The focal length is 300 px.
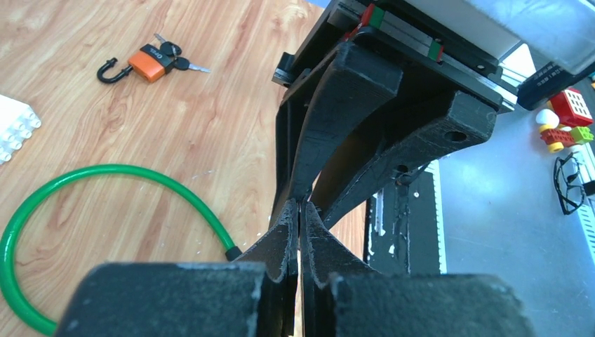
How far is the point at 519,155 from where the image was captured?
630 millimetres

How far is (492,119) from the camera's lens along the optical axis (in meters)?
0.11

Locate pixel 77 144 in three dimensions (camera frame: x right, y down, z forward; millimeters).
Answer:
(-271, -33, 361)

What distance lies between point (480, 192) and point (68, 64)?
0.68 metres

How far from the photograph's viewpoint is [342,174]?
158 mm

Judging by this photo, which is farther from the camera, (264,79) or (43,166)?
(264,79)

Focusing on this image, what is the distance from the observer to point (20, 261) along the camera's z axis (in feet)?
0.97

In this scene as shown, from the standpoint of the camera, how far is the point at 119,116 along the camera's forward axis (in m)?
0.39

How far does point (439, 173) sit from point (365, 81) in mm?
487

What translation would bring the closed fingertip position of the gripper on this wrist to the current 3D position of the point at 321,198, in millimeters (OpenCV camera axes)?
(12, -2, 21)

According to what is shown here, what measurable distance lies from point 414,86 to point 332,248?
0.07 metres

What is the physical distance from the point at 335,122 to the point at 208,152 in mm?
323

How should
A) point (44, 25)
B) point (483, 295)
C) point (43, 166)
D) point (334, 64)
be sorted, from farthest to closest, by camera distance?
point (44, 25)
point (43, 166)
point (334, 64)
point (483, 295)

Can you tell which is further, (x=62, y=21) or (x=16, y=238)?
(x=62, y=21)

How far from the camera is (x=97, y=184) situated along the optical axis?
348mm

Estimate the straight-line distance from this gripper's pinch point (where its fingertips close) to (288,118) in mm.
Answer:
51

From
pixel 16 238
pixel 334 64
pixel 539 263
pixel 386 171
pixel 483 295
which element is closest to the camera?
pixel 483 295

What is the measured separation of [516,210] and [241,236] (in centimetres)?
50.2

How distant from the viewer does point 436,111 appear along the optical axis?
0.363 ft

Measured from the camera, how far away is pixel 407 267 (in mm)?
428

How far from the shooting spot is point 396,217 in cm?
46.2

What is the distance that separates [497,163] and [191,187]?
567 millimetres

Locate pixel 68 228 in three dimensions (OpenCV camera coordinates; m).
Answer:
(-0.251, 0.061, 0.321)

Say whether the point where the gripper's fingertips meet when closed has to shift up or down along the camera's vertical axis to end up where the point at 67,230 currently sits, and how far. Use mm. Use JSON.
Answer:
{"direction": "down", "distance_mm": 46}

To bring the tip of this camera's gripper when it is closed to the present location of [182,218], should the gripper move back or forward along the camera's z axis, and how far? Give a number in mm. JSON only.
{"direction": "forward", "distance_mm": 213}

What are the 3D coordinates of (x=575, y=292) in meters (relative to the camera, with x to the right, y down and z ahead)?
(0.463, 0.206, 0.512)

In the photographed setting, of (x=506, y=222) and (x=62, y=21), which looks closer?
(x=62, y=21)
